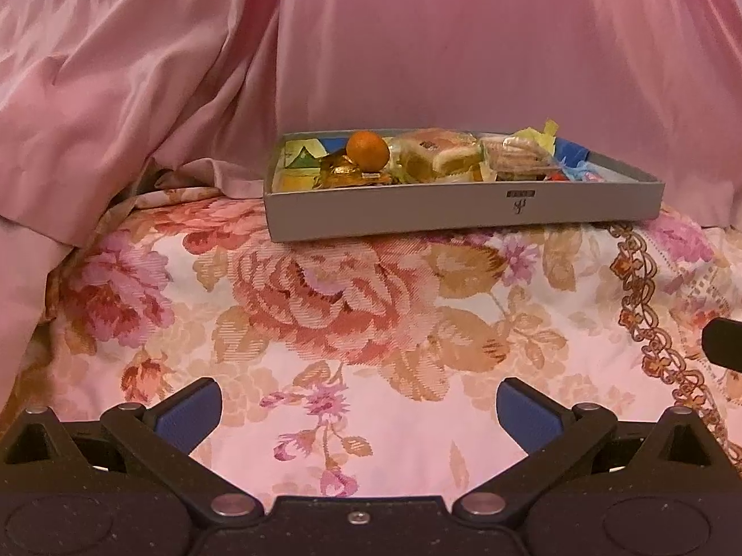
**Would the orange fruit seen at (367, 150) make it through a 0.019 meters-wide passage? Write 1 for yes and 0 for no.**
0

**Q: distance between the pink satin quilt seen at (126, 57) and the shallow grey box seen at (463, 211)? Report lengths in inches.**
15 inches

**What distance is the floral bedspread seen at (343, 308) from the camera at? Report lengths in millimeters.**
The floral bedspread seen at (343, 308) sits about 305 millimeters away.

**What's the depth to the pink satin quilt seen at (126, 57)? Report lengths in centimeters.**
That's 37 centimeters.

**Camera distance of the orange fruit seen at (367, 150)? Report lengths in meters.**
0.32 meters, roughly.

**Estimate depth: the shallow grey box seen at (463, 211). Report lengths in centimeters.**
Somewhere near 29 centimeters.

